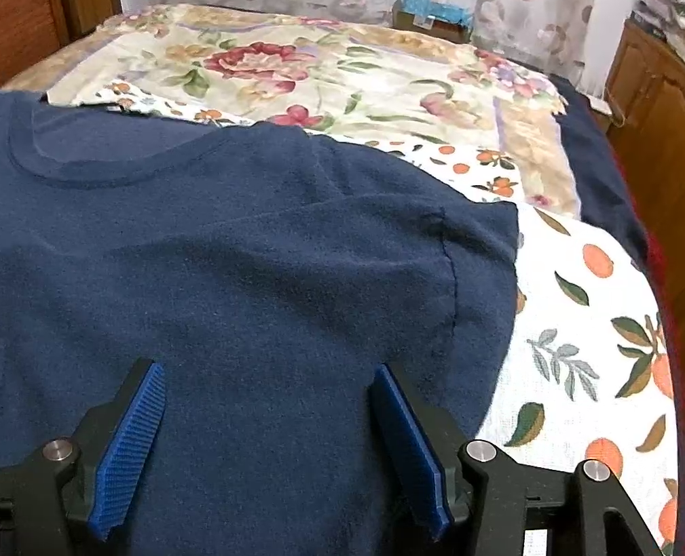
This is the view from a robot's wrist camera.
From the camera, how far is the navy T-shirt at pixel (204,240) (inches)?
Roughly 6.3 in from the viewpoint.
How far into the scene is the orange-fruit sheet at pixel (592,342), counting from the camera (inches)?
It's 6.2 in away.
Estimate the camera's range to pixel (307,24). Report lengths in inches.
It's 41.5 in away.
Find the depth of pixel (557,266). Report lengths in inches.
The camera is 7.2 in from pixel (557,266).
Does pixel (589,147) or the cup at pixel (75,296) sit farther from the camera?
I don't see the cup anywhere in the frame.
